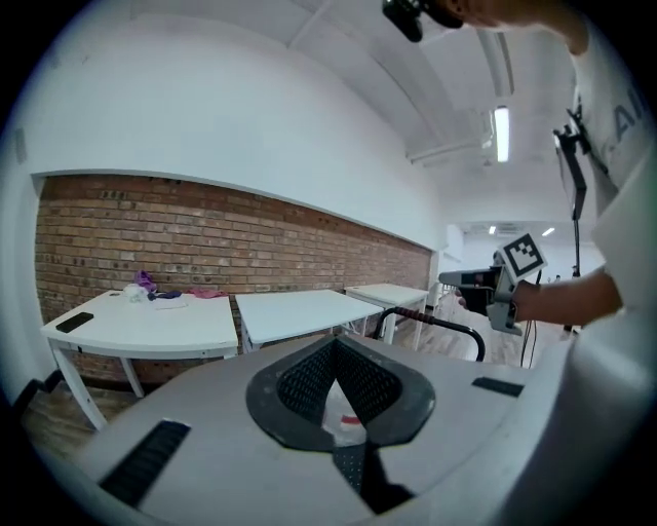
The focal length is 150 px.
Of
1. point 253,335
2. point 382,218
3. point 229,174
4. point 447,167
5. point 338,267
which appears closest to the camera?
point 253,335

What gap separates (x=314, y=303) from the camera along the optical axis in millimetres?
955

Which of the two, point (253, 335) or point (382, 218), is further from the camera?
point (382, 218)

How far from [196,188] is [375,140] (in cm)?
185.6

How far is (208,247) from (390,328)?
55.13 inches

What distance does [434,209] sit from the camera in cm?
291.9

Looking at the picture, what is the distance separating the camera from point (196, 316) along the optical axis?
501 mm

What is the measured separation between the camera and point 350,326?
113.6 cm

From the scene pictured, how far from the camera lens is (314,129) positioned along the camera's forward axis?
102.8 centimetres

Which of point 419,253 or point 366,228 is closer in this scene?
point 366,228

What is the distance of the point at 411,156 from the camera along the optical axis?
2038 millimetres

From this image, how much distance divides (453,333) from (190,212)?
3382 mm

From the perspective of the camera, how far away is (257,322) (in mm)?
598

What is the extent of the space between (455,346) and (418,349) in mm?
593

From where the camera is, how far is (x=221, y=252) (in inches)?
33.50

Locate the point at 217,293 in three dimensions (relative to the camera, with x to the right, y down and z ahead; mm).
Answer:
(-676, 190, 785)

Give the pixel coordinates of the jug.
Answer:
(343,421)

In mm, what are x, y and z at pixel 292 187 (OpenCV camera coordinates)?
(-268, -501, 976)
